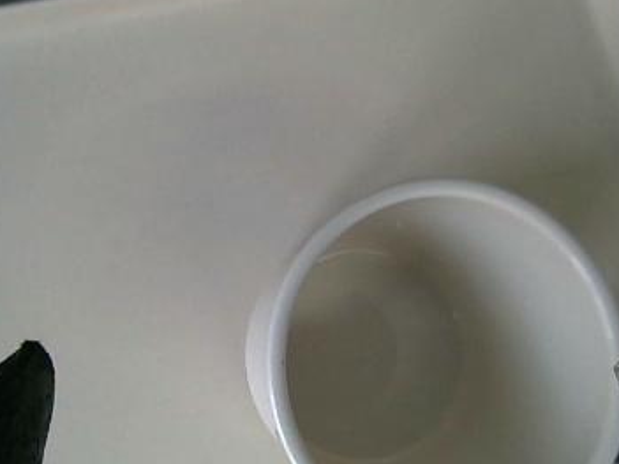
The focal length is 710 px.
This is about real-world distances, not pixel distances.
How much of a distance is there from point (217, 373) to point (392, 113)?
119mm

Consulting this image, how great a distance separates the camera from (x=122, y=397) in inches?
9.42

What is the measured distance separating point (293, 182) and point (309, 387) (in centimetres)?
7.5

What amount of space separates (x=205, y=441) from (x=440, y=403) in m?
0.085

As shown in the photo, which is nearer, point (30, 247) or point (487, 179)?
point (30, 247)

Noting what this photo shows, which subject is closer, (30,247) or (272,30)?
(30,247)

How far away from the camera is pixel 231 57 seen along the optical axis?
0.878 feet

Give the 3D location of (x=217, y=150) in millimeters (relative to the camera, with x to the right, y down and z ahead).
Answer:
(-34, -30, 261)

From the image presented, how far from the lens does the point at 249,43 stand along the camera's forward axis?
270mm

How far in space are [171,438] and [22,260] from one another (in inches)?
3.19

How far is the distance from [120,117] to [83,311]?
7.2 centimetres

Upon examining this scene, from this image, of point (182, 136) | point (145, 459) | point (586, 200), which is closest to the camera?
point (145, 459)

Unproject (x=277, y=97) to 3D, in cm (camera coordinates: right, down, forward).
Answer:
(-1.2, -5.1, 26.8)

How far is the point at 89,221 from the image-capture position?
0.812 feet

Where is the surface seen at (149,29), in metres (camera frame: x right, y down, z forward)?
(-0.061, -0.077, 0.263)

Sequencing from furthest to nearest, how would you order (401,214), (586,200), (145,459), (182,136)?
(586,200)
(182,136)
(145,459)
(401,214)

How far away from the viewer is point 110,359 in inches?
9.47

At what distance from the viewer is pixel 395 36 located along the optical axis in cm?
28.2

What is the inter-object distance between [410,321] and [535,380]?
5.2 cm

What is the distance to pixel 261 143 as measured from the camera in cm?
26.4

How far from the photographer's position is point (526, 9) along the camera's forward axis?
29.5 cm

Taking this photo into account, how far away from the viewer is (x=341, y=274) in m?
0.260
